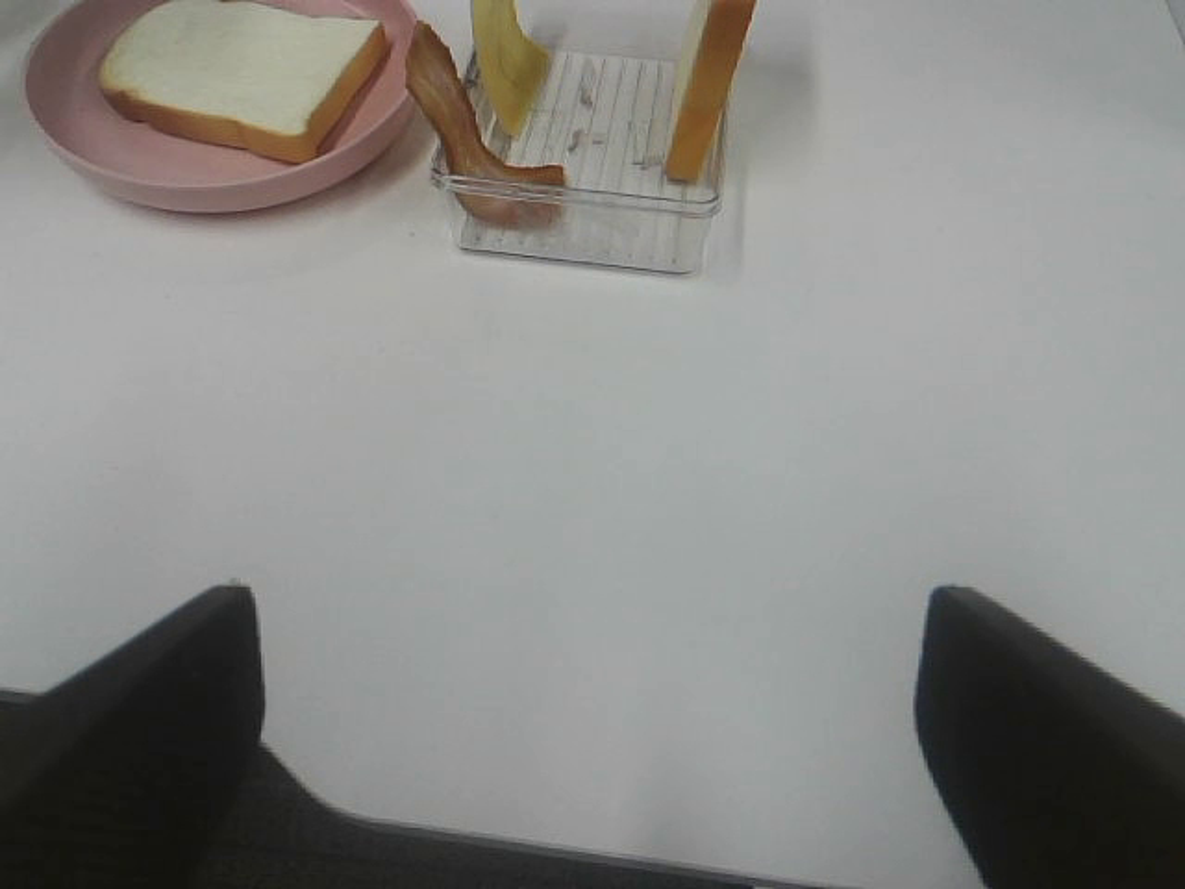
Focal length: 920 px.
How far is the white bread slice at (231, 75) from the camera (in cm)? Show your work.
True size ≈ 12.9 cm
Endpoints: (105, 57), (352, 94)
Size in pixels = √((352 − 105)² + (94 − 57)²) = 250 px
Depth = focal length × true size ÷ size in pixels = 920 × 12.9 ÷ 250 = 47.5 cm
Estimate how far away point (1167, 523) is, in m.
0.369
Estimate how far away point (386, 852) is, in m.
0.294
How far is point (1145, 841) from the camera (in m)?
0.078
